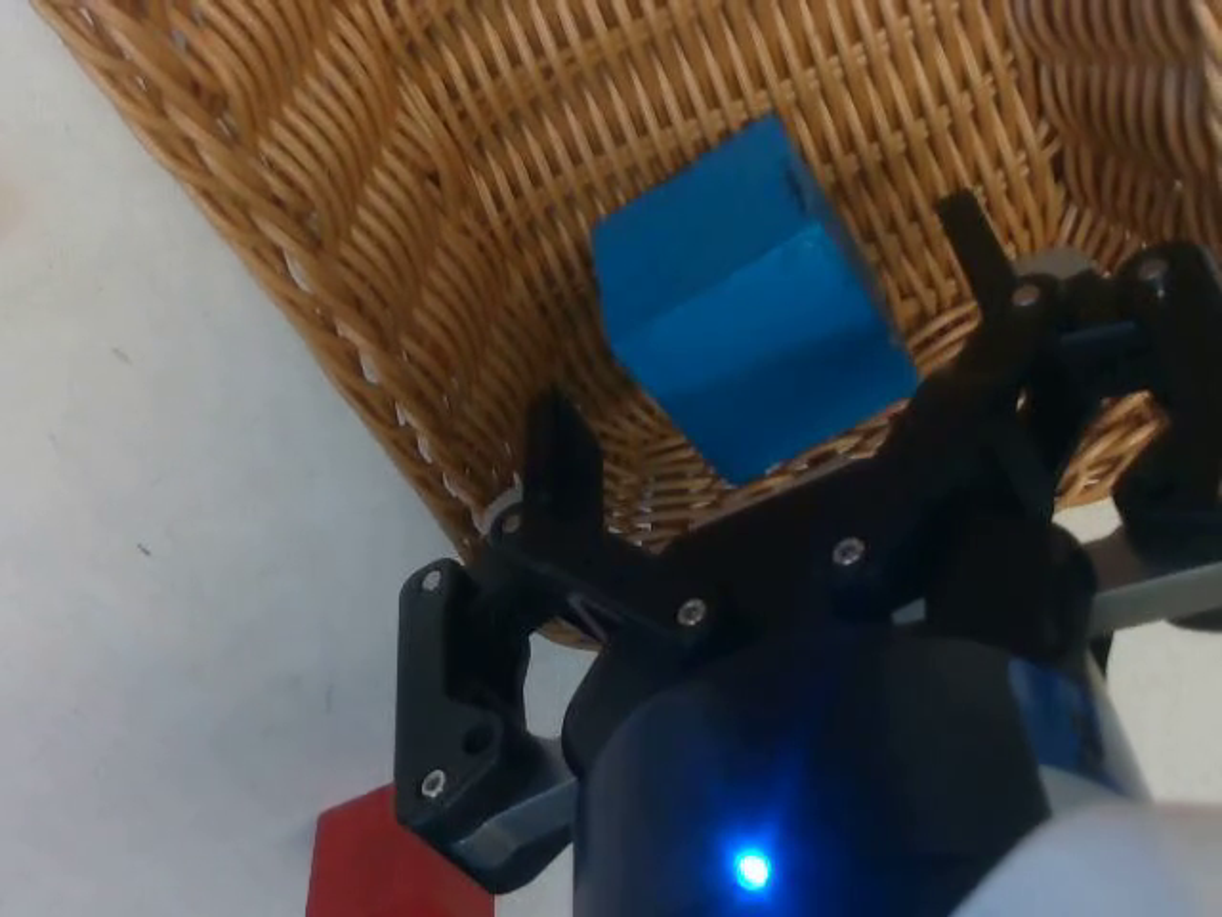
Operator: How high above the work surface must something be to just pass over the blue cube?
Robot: ~68 mm
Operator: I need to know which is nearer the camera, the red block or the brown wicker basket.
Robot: the brown wicker basket
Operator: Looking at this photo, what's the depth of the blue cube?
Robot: ~231 mm
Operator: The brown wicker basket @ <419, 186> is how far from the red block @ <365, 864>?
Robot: ~259 mm
